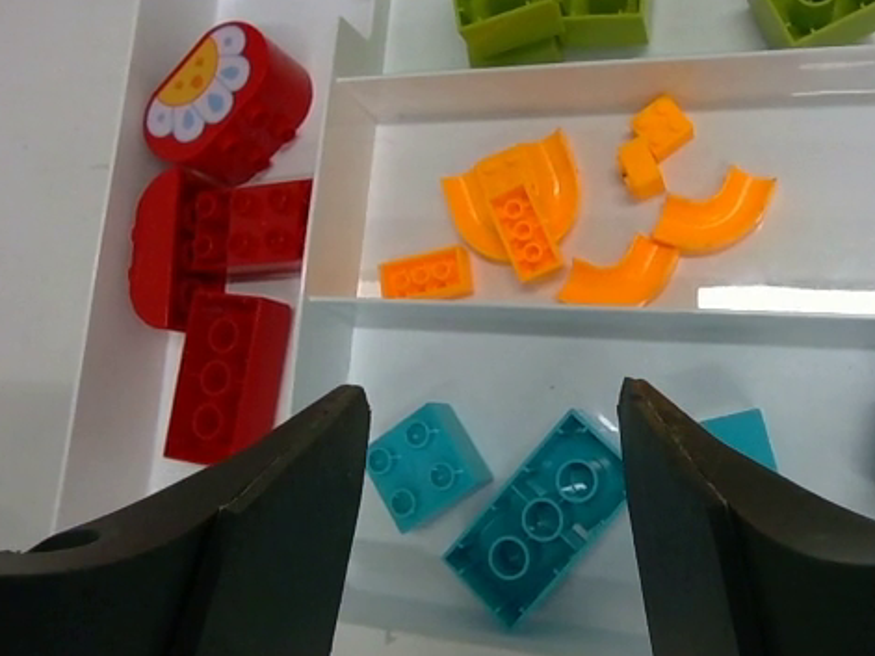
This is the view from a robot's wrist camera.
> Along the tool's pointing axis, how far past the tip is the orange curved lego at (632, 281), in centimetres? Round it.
8 centimetres
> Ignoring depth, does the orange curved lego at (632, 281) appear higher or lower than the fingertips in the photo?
Higher
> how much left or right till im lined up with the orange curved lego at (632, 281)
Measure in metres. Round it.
Right: 0.04 metres
